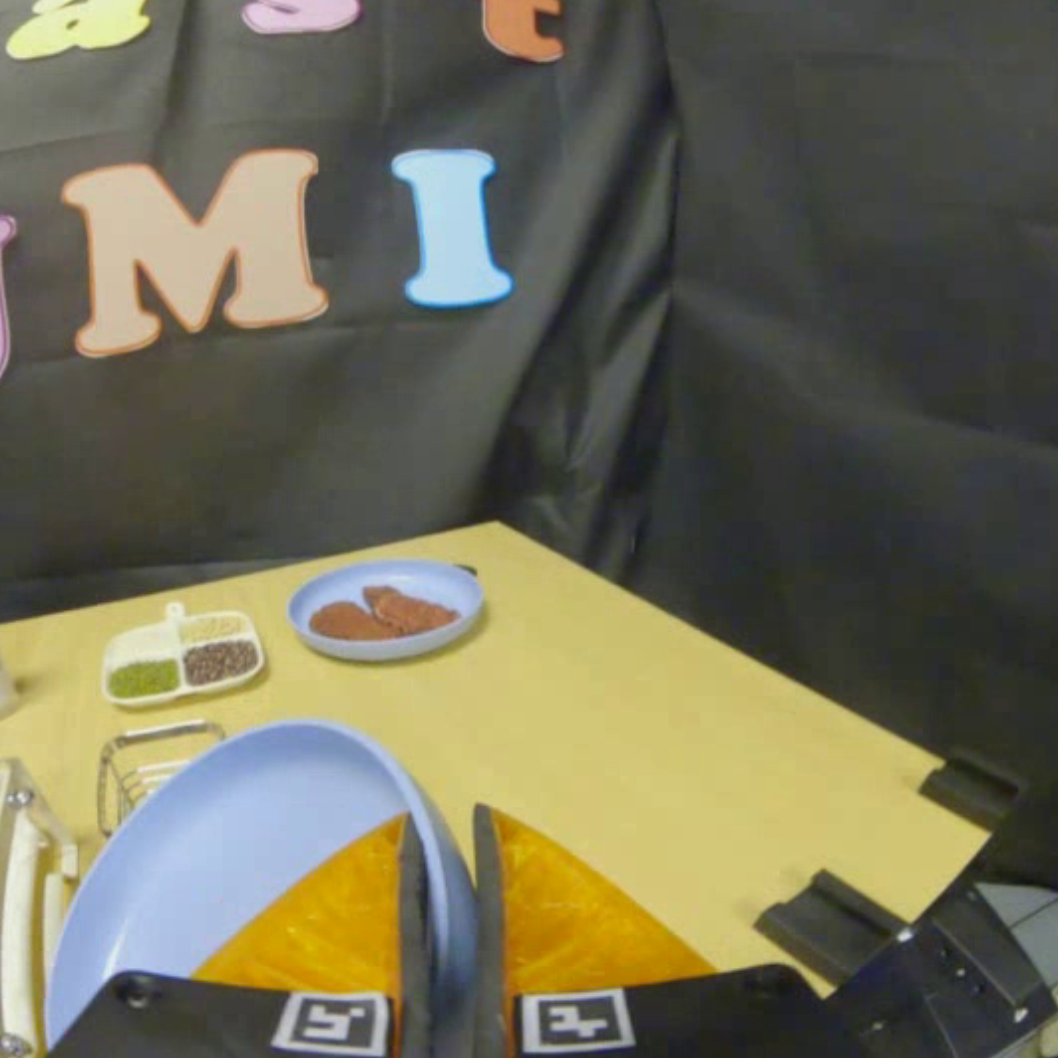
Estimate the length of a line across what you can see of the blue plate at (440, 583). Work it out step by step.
Actual span ~ 19.8 cm
Edges: (289, 616), (481, 604)
Span in the image = sqrt((481 - 289)**2 + (616 - 604)**2) = 192 px
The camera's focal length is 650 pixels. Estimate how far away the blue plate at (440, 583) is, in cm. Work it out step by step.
Distance from the camera = focal length * actual span / span in the image = 650 * 19.8 / 192 = 67.0 cm
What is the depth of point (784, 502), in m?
0.915
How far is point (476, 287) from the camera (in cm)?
89.5
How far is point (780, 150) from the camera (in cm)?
73.5
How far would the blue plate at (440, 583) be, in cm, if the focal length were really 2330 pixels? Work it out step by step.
Distance from the camera = focal length * actual span / span in the image = 2330 * 19.8 / 192 = 240.3 cm
